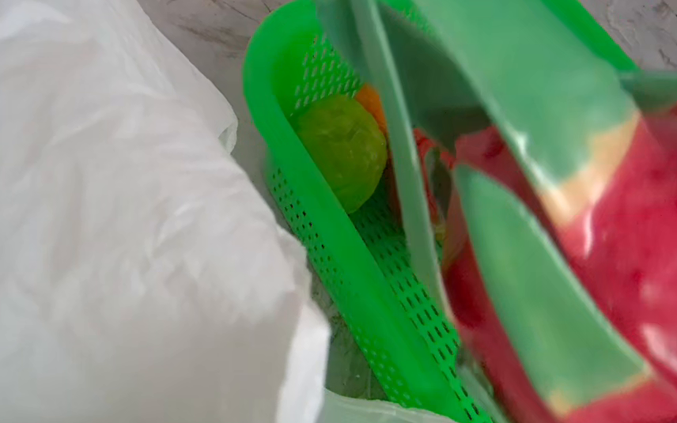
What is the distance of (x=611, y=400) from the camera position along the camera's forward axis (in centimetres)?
12.8

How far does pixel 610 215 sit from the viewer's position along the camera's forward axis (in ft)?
0.426

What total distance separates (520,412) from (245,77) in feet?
0.659

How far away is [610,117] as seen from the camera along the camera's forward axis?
0.130 metres

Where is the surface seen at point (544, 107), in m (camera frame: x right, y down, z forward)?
(0.042, -0.021, 0.126)

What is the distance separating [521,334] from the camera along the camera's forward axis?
0.130 meters

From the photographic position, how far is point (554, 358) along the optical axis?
128 millimetres

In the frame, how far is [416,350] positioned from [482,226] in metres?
0.135

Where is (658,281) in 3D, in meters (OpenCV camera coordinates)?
(0.064, 0.014, 0.127)

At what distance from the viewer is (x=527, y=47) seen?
12.6 cm

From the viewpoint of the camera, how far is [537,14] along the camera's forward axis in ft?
0.416

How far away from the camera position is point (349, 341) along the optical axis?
33.8 centimetres

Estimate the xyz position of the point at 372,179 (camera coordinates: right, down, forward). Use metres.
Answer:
(0.017, -0.018, 0.335)

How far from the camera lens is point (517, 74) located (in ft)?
0.412
